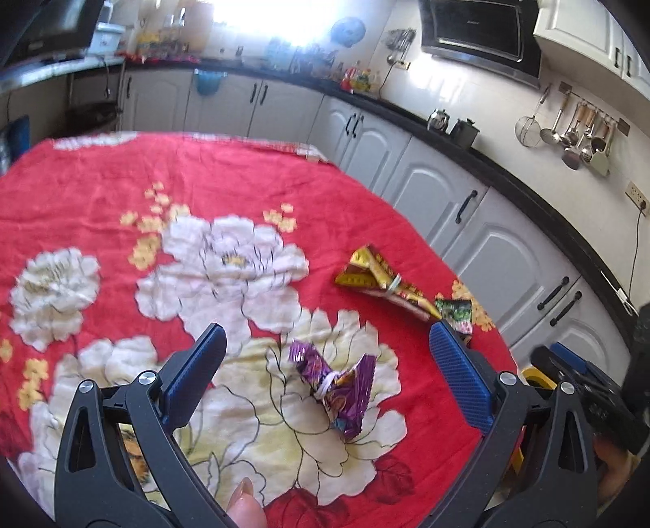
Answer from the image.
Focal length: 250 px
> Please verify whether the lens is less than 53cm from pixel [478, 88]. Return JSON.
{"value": false}
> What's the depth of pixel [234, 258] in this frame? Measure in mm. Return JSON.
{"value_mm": 227}
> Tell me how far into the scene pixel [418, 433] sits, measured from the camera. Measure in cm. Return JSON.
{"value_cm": 15.5}
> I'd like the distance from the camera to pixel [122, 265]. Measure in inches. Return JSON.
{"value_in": 6.6}
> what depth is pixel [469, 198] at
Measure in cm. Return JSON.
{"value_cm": 66.8}
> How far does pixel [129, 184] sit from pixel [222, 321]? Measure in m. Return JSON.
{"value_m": 0.243}
